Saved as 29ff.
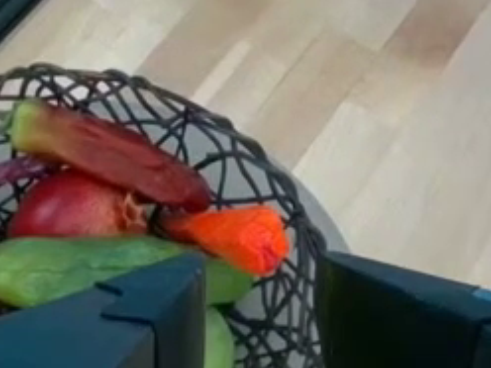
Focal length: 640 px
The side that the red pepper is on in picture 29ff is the left.
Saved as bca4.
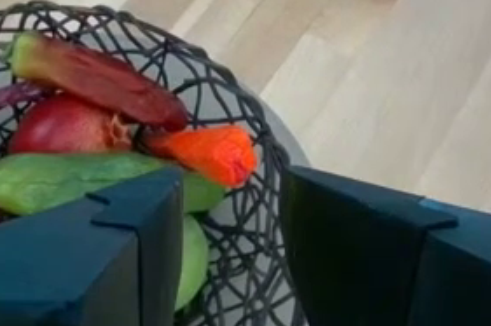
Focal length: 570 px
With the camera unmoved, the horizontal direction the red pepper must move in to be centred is right.
